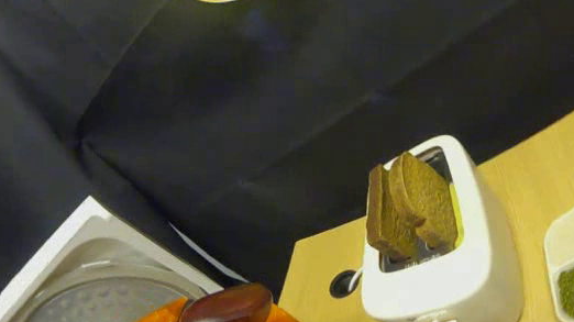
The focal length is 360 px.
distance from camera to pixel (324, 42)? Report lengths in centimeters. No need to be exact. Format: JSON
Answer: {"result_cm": 49}
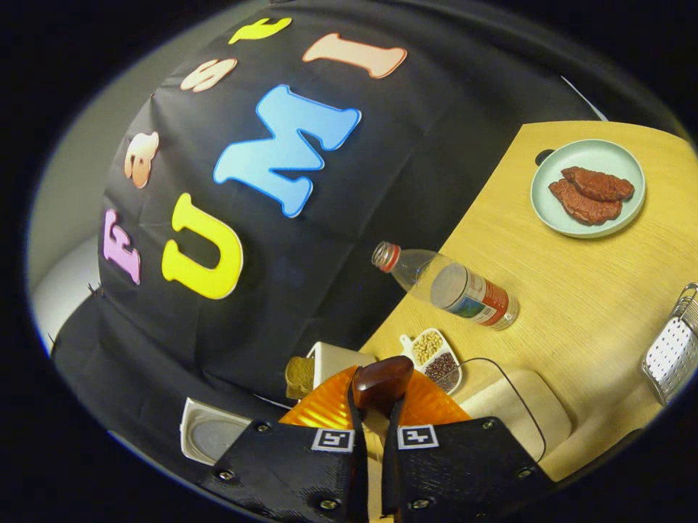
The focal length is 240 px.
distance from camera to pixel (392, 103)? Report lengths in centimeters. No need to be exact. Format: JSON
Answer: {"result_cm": 45}
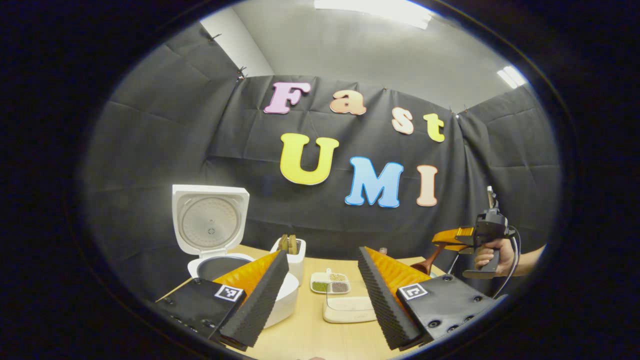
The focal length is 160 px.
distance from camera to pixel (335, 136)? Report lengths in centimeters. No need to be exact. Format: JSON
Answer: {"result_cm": 101}
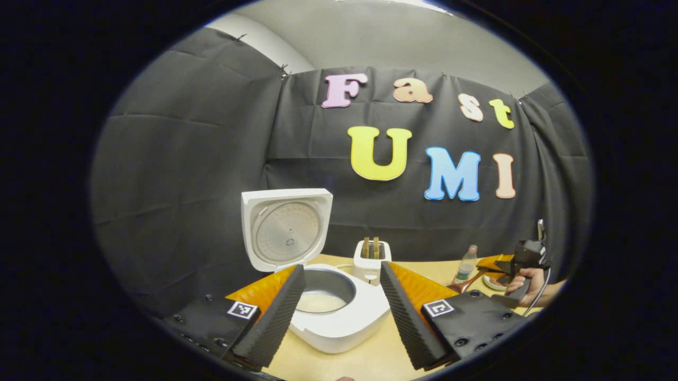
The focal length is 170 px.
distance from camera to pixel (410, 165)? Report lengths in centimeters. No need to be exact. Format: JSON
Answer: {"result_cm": 87}
